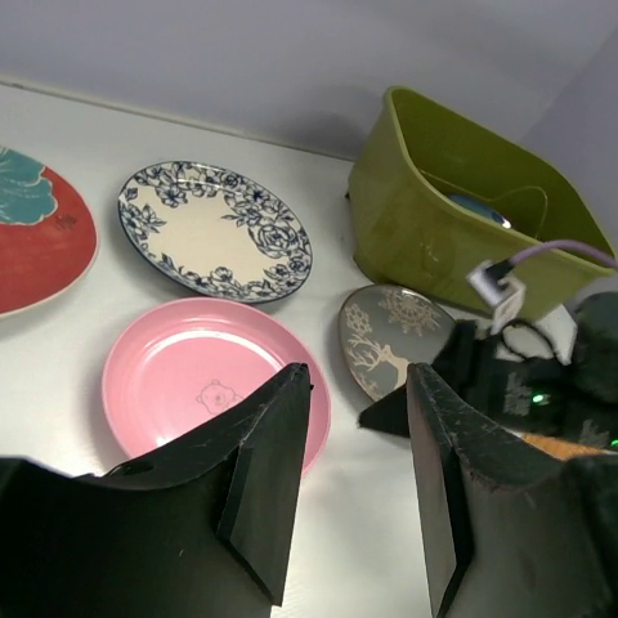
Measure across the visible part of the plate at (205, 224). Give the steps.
True size ≈ 21.2 cm
Edges: (125, 186), (307, 277)
Size in pixels = √((307 - 125)² + (277 - 186)²) = 203 px
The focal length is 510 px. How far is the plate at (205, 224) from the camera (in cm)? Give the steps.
Distance from the camera = focal length × true size / size in pixels = 510 × 21.2 / 203 = 53.3 cm
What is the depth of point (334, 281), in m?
0.635
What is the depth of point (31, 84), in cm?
57.3
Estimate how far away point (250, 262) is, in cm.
56.6
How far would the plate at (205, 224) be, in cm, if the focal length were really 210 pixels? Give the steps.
Distance from the camera = focal length × true size / size in pixels = 210 × 21.2 / 203 = 21.9 cm
